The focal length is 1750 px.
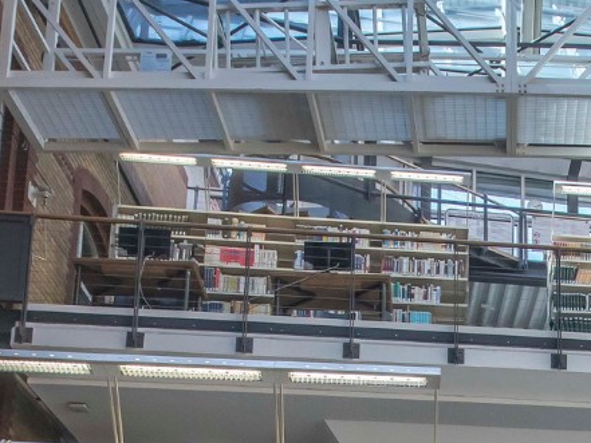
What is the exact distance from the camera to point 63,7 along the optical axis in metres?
15.2

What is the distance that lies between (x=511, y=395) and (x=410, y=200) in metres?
7.62

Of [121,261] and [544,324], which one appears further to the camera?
[544,324]

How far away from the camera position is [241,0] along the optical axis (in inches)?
620

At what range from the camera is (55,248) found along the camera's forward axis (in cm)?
1446

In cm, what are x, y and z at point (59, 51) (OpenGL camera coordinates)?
(-167, 123, -1311)

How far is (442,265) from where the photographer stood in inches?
606

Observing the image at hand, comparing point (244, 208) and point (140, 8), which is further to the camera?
point (244, 208)

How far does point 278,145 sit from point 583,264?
3.49m

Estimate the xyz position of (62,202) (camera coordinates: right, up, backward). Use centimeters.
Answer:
(-194, 15, -1538)

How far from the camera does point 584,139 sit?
12.7 m

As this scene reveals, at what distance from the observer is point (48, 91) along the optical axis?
1247cm

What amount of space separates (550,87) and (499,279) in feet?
11.1

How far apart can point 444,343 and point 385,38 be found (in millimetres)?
3013

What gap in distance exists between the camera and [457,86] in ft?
39.0

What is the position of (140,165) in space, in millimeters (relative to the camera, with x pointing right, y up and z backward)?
(-1586, 584, -18794)

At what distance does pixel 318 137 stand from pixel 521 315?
6.00 metres

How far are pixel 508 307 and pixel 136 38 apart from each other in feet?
15.3

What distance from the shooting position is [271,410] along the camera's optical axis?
12.7 metres

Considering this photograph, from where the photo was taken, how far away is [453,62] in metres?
18.2
